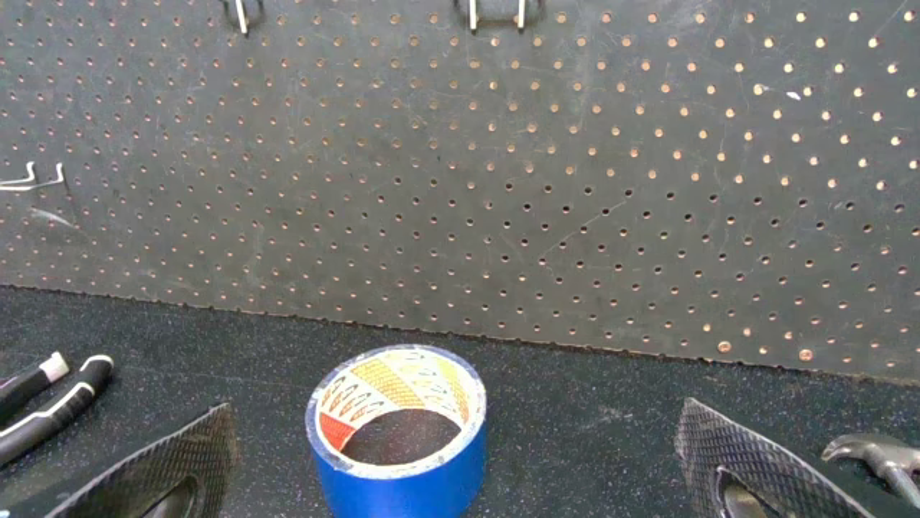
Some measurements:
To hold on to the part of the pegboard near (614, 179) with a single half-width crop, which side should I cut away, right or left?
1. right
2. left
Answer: 2
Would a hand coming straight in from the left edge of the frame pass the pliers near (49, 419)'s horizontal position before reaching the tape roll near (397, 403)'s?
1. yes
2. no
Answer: 1
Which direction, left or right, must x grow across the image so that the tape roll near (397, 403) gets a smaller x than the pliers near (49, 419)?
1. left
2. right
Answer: 1
